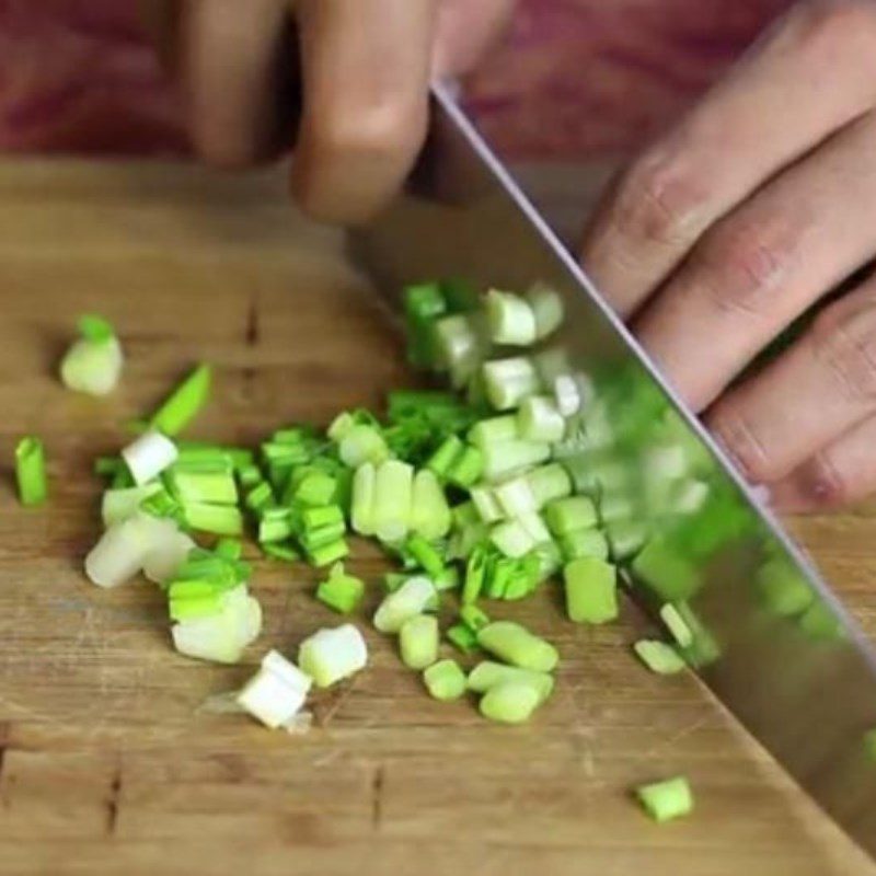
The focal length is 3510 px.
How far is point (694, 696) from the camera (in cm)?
49.1
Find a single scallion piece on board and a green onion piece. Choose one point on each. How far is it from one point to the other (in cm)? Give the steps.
Single scallion piece on board: pixel (31, 471), depth ≈ 51.3 cm
Green onion piece: pixel (508, 673), depth ≈ 49.0 cm
Gap across the image ≈ 7.5 cm
Depth gap = 51.3 - 49.0 = 2.3 cm
Total distance = √(gap across the image² + depth gap²) = √(7.5² + 2.3²) = 7.8 cm
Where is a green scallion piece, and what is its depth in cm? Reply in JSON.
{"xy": [184, 402], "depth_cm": 52.9}
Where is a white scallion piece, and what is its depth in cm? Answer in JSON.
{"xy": [275, 691], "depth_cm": 48.4}
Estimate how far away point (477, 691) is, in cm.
48.9
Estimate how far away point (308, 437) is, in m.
0.523
